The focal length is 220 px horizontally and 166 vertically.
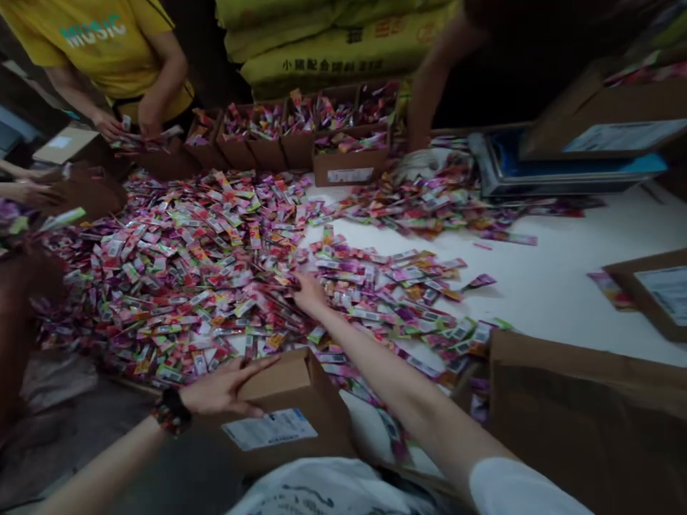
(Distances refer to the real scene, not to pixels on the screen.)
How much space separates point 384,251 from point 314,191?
0.36m

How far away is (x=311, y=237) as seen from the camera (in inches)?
27.40

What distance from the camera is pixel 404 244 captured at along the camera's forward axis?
72.2 centimetres

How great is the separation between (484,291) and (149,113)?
1175 mm

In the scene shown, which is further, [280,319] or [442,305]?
[442,305]

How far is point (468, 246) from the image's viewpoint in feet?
2.41

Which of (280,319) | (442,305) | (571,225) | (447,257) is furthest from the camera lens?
(571,225)

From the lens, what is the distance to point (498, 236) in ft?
2.50

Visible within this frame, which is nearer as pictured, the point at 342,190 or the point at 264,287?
the point at 264,287

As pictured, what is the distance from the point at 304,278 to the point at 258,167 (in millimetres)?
628

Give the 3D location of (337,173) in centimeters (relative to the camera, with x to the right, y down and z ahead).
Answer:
(-2.3, -34.4, 72.7)

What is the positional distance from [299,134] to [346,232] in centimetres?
40.1

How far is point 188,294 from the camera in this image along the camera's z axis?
22.60 inches

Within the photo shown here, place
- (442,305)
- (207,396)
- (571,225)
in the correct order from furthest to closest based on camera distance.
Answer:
(571,225) → (442,305) → (207,396)

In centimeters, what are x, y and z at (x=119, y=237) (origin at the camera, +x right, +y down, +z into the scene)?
(-62.4, -7.8, 47.3)

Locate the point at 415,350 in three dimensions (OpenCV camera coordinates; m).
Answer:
(0.154, 0.287, 0.609)

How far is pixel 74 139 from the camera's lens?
58.9 centimetres

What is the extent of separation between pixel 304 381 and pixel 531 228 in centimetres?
76.9

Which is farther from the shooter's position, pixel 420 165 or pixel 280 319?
pixel 420 165

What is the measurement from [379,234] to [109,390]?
0.88 meters

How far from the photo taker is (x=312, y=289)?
45.4cm

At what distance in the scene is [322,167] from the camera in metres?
0.69

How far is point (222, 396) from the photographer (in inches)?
11.10
